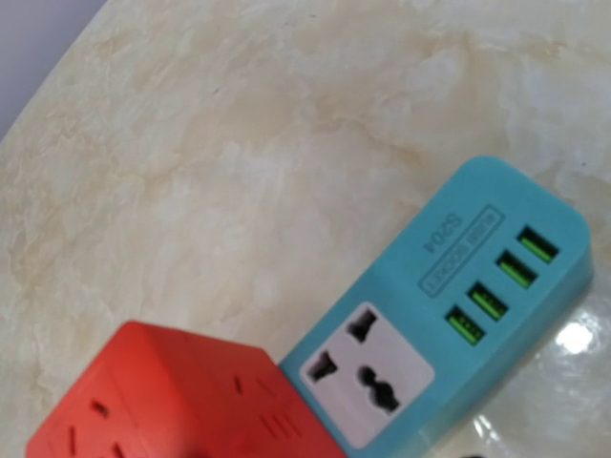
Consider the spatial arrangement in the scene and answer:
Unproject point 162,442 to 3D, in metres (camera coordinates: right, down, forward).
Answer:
(-0.030, 0.046, 0.099)

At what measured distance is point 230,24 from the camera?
311 millimetres

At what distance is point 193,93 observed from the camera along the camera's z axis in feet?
0.989

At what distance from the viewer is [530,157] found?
0.563 ft

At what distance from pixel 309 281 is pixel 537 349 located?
3.72 inches

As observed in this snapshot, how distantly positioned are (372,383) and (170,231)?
6.27 inches

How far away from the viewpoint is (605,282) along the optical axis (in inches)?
5.62

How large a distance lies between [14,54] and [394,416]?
53.0cm

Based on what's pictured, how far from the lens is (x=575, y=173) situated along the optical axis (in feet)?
0.525

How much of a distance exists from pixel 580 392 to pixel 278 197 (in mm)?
151

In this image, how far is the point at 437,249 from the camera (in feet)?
0.479

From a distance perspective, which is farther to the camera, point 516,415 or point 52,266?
point 52,266

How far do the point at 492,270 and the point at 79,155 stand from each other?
1.069 feet

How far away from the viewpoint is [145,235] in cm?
27.4

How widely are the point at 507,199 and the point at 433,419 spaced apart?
0.068 meters

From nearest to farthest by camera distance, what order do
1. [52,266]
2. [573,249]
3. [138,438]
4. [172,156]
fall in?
1. [138,438]
2. [573,249]
3. [172,156]
4. [52,266]

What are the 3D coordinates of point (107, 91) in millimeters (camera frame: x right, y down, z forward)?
(-158, -113, 373)

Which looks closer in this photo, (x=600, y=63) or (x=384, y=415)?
(x=384, y=415)

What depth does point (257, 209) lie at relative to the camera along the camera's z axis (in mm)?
234

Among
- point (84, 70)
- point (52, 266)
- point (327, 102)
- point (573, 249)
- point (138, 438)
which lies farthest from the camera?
point (84, 70)

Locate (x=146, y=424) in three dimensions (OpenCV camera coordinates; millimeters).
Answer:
(-35, 44, 103)

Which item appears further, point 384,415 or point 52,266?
point 52,266

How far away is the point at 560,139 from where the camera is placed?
0.167 metres
